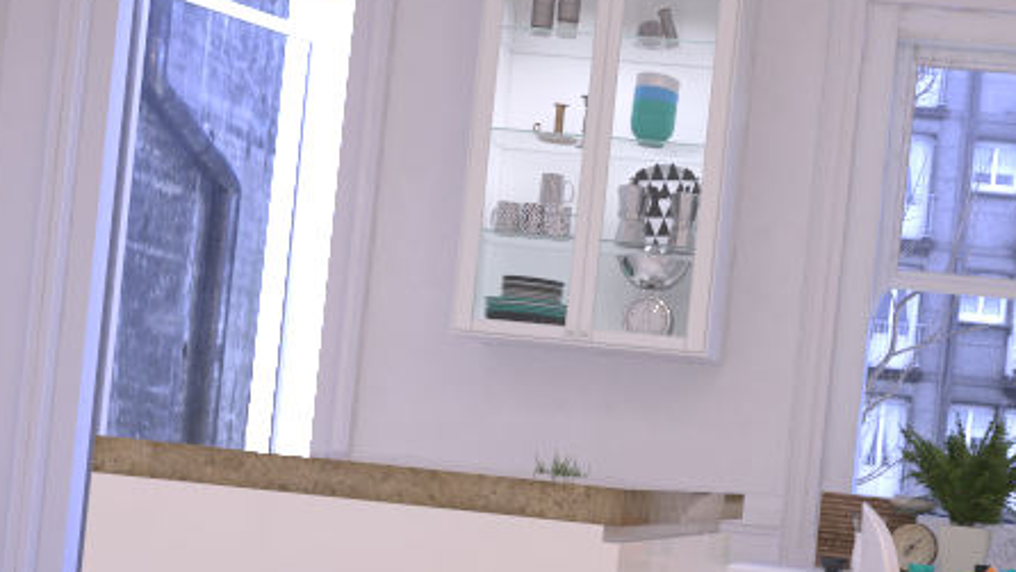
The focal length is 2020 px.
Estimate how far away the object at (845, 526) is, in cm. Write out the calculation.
Endpoints: (818, 516), (915, 516)
Real size ≈ 30.3 cm
Apparent size = 915 - 818 = 97 px
Depth = focal length * real size / apparent size = 2020 * 30.3 / 97 = 631.0 cm
